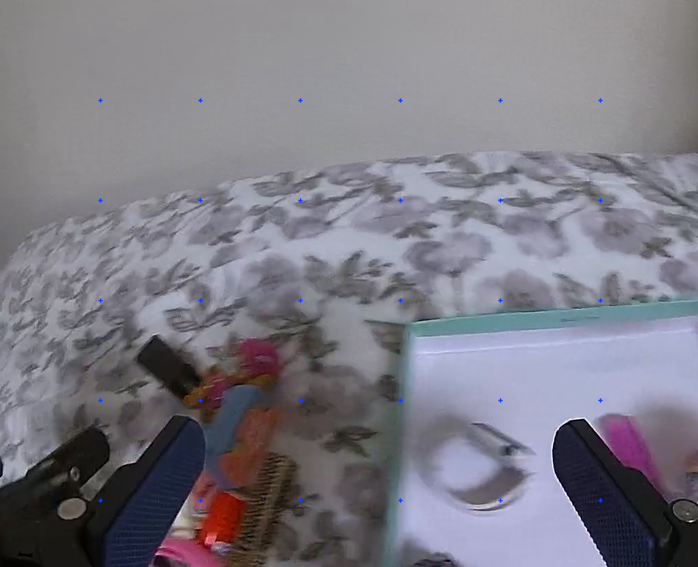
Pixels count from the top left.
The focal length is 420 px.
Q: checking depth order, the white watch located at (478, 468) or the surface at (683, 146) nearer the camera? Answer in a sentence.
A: Comparing the white watch located at (478, 468) and the surface at (683, 146), the smaller distance from the camera belongs to the white watch located at (478, 468).
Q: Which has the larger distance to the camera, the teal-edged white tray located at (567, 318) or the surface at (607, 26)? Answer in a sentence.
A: Of the teal-edged white tray located at (567, 318) and the surface at (607, 26), the one farther from the camera is the surface at (607, 26).
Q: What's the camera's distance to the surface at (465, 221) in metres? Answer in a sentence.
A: The scene depth at the surface at (465, 221) is 0.358 metres.
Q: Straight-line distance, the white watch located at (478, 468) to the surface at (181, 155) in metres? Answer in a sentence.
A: The white watch located at (478, 468) and the surface at (181, 155) sit about 0.532 metres from each other.
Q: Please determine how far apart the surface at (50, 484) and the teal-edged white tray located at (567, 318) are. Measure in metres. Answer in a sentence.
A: The surface at (50, 484) and the teal-edged white tray located at (567, 318) are 0.284 metres apart.
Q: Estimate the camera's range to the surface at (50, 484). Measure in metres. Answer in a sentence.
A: From where the picture was taken, the surface at (50, 484) is about 0.111 metres away.
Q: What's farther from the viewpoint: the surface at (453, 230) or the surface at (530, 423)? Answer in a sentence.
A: For the surface at (453, 230) versus the surface at (530, 423), the deeper object is the surface at (453, 230).
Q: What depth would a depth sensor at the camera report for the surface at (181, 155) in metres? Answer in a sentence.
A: The surface at (181, 155) lies at roughly 0.541 metres from the camera.
